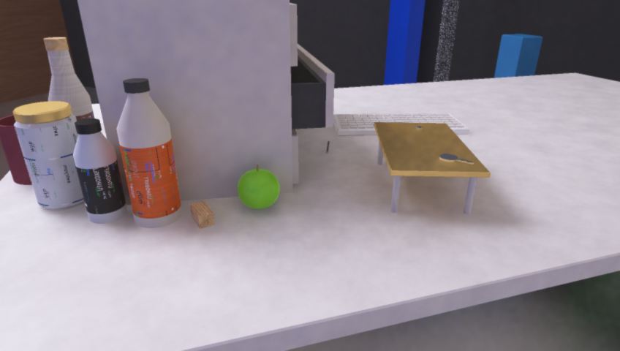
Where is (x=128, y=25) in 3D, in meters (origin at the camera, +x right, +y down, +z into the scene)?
(-0.233, -0.193, 0.526)

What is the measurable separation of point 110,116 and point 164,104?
0.075 meters

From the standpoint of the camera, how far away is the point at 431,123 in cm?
75.5

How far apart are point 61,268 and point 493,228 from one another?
0.553 meters

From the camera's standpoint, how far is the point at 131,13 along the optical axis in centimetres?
52.2

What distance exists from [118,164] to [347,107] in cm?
70.3

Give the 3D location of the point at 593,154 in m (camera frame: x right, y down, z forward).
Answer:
(0.568, -0.042, 0.822)

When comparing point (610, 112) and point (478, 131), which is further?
point (610, 112)

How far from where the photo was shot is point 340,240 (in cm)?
53.5

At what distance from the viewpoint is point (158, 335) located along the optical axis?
38.8 cm

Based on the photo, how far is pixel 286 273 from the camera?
0.472m

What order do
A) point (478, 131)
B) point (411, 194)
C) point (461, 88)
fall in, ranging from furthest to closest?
1. point (461, 88)
2. point (478, 131)
3. point (411, 194)

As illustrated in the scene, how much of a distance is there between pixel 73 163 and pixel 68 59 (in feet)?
0.561

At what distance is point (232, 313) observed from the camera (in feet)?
1.359

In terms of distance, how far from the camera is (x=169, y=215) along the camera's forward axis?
56.8 centimetres

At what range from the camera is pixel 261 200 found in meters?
0.585

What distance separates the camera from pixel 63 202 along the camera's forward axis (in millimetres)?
602

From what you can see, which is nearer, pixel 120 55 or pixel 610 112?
pixel 120 55

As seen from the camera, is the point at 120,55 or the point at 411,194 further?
the point at 411,194

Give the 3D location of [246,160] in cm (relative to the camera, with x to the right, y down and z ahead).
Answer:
(-9.7, -2.3, 62.8)

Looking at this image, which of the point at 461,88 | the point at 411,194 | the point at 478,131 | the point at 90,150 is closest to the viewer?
the point at 90,150

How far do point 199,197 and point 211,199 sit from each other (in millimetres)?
20

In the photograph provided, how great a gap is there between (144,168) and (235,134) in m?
0.140
